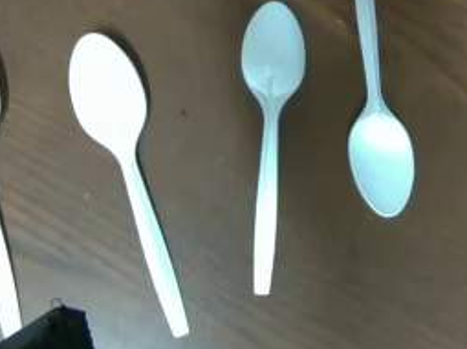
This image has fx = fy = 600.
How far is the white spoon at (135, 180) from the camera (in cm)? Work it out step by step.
True span: about 17.0 cm
Edge pixels: (87, 34), (186, 331)
Span in the image = sqrt((186 - 87)^2 + (331 - 34)^2) = 313 px
Distance from the camera = focal length * true span / span in the image = 600 * 17.0 / 313 = 32.6 cm
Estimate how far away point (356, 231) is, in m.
0.340
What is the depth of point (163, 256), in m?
0.322
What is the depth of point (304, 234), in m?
0.336
